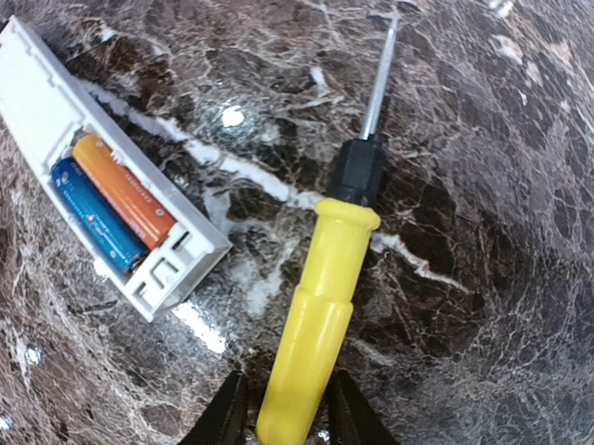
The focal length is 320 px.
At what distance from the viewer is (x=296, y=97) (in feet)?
0.326

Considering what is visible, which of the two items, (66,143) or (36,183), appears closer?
(66,143)

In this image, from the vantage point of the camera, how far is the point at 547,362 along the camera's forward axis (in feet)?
0.298

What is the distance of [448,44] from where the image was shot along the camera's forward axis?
0.096m

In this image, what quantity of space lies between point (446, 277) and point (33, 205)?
0.162m

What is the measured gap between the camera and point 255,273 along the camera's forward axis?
0.323 ft

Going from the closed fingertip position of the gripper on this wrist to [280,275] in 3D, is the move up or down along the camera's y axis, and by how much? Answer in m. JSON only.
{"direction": "up", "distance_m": 0.036}

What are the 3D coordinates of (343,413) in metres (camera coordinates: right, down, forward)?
(0.015, 0.050, 0.074)

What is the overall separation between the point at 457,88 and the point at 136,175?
4.29 inches

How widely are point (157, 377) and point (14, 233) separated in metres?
0.091

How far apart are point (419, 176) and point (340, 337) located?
56 millimetres

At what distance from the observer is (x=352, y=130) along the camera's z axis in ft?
0.321

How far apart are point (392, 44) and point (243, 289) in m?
0.100

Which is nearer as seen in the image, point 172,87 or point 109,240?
point 109,240

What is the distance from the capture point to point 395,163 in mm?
97

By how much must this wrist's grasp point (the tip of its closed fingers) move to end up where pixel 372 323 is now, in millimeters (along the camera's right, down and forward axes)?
(27, -20, 2)

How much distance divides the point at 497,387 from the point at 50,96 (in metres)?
0.192

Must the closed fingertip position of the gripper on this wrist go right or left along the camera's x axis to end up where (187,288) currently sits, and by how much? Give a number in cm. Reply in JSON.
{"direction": "left", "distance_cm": 3.0}

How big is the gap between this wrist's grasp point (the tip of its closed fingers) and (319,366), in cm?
2.0

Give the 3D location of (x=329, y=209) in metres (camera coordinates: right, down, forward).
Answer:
(0.011, -0.003, 0.081)

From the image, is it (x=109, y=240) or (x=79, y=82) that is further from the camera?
(x=79, y=82)

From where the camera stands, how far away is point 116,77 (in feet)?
0.341

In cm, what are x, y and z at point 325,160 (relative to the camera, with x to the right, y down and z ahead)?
(1.2, -2.0, 9.8)

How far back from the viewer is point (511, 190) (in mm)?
94

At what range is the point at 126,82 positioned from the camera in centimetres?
10.3
